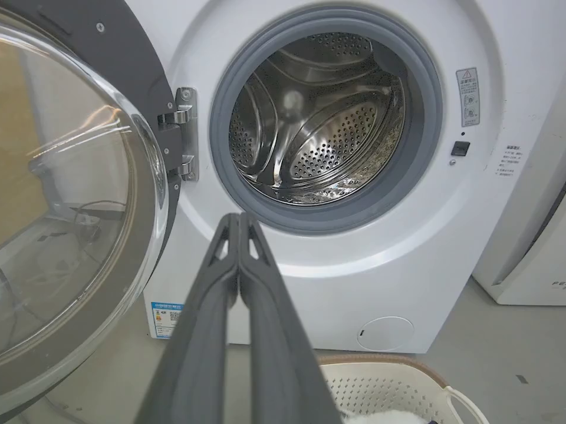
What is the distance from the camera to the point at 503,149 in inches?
17.38

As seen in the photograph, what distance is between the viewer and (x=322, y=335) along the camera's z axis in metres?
0.61

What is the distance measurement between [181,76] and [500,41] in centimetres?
41.2

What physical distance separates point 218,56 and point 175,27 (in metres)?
0.06

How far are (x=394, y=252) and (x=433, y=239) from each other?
65 mm

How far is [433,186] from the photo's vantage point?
48.6 cm

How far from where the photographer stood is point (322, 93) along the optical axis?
0.73 m

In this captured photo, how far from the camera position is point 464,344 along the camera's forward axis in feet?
2.43

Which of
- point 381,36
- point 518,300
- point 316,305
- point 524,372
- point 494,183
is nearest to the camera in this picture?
point 381,36

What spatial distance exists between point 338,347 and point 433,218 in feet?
1.10

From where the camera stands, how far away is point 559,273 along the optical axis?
79.6 cm

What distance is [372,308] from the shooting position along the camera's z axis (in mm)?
585

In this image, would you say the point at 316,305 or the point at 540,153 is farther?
the point at 540,153

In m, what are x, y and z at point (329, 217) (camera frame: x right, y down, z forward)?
(0.079, 0.009, 0.513)

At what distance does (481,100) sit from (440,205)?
0.545 ft

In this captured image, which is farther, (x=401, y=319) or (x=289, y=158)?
(x=289, y=158)

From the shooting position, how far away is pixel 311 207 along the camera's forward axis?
1.721 feet

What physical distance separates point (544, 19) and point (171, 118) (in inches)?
19.02

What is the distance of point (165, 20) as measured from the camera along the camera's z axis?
332 mm

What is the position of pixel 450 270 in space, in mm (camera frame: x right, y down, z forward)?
(294, 104, 548)

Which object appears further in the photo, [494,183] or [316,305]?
[316,305]

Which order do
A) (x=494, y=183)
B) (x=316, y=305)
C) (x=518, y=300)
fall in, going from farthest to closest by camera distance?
1. (x=518, y=300)
2. (x=316, y=305)
3. (x=494, y=183)

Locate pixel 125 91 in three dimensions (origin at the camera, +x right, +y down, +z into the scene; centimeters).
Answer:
(-16.2, -12.5, 27.5)
